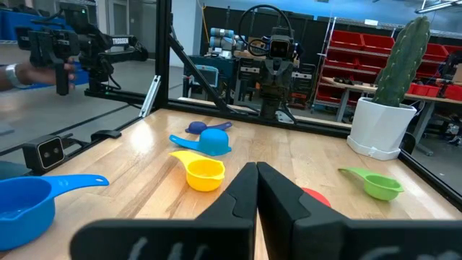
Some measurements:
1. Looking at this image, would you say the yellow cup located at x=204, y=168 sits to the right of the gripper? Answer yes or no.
No
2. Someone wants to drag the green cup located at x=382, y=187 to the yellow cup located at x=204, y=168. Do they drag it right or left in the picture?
Left
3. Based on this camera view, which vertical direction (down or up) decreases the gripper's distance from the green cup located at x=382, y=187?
Down
